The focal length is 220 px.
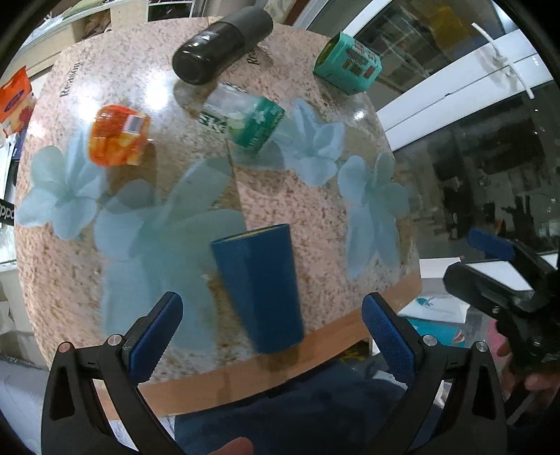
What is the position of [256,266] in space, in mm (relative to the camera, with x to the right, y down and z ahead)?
(-15, 27, 169)

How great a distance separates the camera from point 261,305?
0.576ft

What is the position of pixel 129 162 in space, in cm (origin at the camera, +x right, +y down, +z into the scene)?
(-14.4, -6.9, 16.8)

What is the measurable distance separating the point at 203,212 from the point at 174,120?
126mm

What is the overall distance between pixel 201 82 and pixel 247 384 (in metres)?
0.39

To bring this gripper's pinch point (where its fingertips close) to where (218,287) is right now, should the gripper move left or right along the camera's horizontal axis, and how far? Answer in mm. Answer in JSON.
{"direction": "left", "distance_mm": 61}

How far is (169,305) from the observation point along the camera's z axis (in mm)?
93

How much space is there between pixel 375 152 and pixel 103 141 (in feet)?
1.33

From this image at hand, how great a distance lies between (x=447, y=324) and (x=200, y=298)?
0.64 metres

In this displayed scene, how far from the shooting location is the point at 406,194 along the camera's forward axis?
372mm

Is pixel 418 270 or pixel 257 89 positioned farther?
pixel 418 270

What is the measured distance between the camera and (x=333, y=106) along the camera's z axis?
1.057 ft

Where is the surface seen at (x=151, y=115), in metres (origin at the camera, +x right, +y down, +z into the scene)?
(-0.156, -0.146, 0.206)

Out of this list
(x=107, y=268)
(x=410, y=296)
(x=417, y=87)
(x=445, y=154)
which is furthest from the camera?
(x=445, y=154)

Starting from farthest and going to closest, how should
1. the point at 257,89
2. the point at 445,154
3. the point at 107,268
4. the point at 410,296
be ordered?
the point at 445,154 > the point at 410,296 > the point at 257,89 > the point at 107,268

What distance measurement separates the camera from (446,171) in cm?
108.4

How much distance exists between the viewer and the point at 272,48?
0.29m

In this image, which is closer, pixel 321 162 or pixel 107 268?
pixel 107 268

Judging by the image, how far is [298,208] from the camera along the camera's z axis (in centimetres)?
26.8

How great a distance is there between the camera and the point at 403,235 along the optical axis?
350 mm

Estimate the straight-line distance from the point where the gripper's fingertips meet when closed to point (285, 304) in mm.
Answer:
59

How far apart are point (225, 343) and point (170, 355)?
6.6 centimetres

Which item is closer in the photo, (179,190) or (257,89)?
(179,190)

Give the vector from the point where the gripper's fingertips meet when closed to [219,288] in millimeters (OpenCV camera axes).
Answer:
(-60, 25, 89)

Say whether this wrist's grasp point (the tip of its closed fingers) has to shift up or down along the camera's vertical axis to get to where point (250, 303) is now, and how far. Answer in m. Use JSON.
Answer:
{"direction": "down", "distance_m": 0.025}

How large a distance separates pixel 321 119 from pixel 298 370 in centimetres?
37.3

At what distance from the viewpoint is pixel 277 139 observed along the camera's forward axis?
0.27 meters
